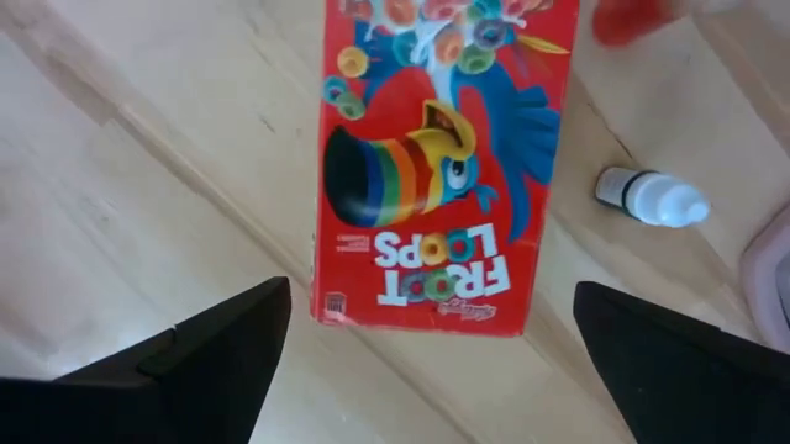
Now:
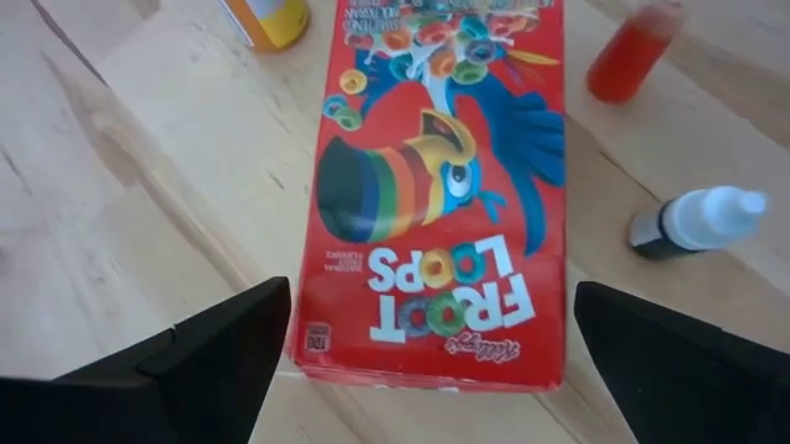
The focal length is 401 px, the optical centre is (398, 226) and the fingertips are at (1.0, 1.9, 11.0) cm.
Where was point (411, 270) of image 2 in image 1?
[412, 250]
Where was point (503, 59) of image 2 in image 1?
[511, 45]
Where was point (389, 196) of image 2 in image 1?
[393, 188]
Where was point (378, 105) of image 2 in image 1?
[380, 92]
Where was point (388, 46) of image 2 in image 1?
[390, 18]
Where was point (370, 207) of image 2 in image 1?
[376, 198]
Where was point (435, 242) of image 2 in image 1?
[433, 227]
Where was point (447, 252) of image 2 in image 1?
[443, 236]
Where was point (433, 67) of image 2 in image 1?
[439, 50]
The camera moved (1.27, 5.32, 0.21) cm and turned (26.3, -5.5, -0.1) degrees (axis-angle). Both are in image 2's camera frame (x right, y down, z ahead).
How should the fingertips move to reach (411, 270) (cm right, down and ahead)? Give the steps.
Same point in image 1: (412, 250)
Lens distortion: small
With the camera's turn undone = (412, 250) rotated by (-26.3, 5.5, 0.1) degrees = (456, 456)
Shift in y = 456 - 270 = 186 px
Pixels from centre = 456 - 226 = 230 px
Depth = (focal length * move down - pixels from centre * move ahead) / shift = (401 * 5.32 - 230 * 0.21) / 186 = (2133.32 - 48.3) / 186 = 2085.02 / 186 = 11.2 cm
Right of the camera = (x - centre x) * depth / focal length = (411 - 398) * 11.2 / 401 = 0.4 cm
Down from the camera = (y - centre y) * depth / focal length = (270 - 226) * 11.2 / 401 = 1.2 cm
Offset = (right, down, depth) - fingertips = (0.4, 1.2, 11.2) - (1.0, 1.9, 11.0) = (-0.6, -0.7, 0.2) cm
Between the fingers? yes
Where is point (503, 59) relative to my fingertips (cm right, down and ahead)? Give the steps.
Same point in image 1: (511, 45)
Lens distortion: small
With the camera's turn undone = (511, 45) rotated by (-26.3, 5.5, 0.1) degrees = (542, 238)
Shift in y = 238 - 59 = 179 px
Pixels from centre = 238 - 226 = 12 px
Depth = (focal length * move down - pixels from centre * move ahead) / shift = (401 * 5.32 - 12 * 0.21) / 179 = (2133.32 - 2.52) / 179 = 2130.8 / 179 = 11.9 cm
Right of the camera = (x - centre x) * depth / focal length = (503 - 398) * 11.9 / 401 = 3.1 cm
Down from the camera = (y - centre y) * depth / focal length = (59 - 226) * 11.9 / 401 = -5.0 cm
Offset = (right, down, depth) - fingertips = (3.1, -5.0, 11.9) - (1.0, 1.9, 11.0) = (2.1, -6.9, 0.9) cm
Between the fingers? no
